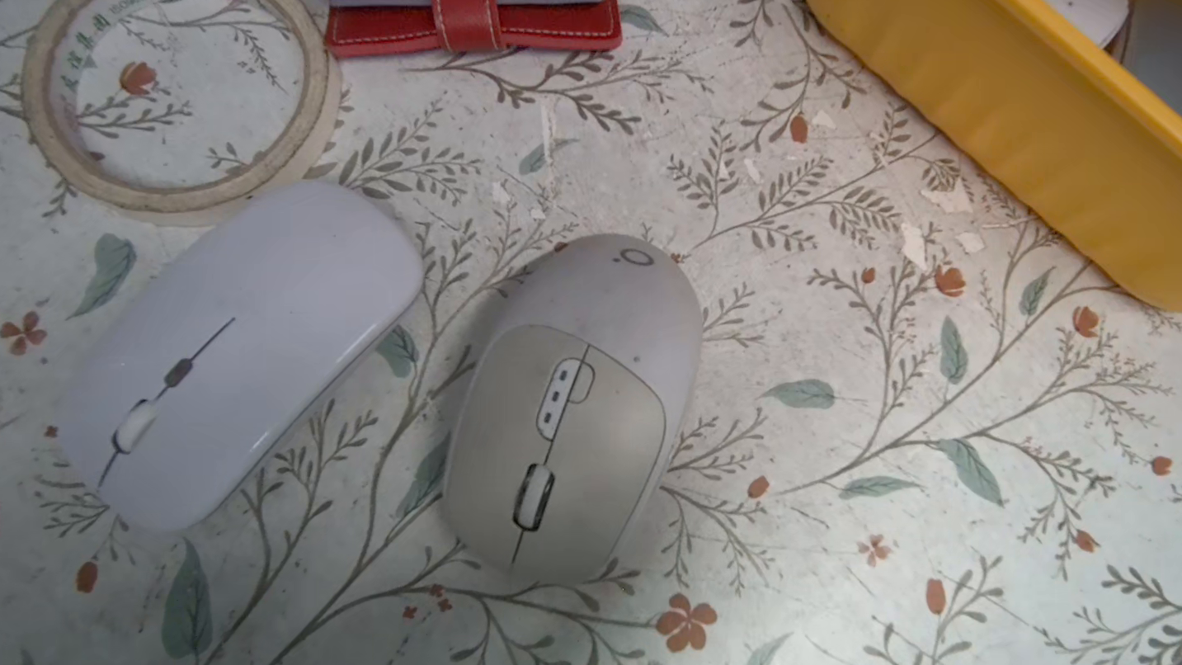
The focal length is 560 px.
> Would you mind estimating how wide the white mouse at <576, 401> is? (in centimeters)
5.9 cm wide.
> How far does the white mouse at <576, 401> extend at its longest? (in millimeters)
Best guess, 103 mm.
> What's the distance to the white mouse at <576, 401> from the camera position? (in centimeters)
About 15.1 cm from the camera.
